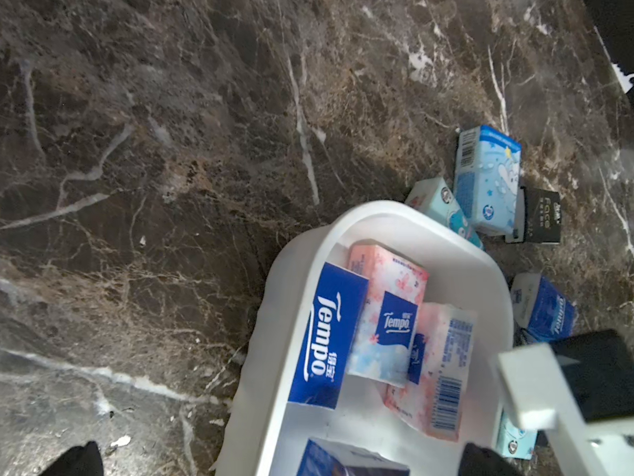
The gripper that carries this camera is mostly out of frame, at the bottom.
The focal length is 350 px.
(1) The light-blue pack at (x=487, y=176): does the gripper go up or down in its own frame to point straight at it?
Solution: up
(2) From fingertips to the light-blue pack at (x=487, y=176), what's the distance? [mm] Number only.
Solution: 261
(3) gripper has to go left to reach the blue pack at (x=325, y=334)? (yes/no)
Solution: no
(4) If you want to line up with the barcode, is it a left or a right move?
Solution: right
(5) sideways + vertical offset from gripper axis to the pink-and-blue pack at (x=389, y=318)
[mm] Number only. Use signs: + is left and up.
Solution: (-60, -35)
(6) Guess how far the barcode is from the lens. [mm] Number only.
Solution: 209
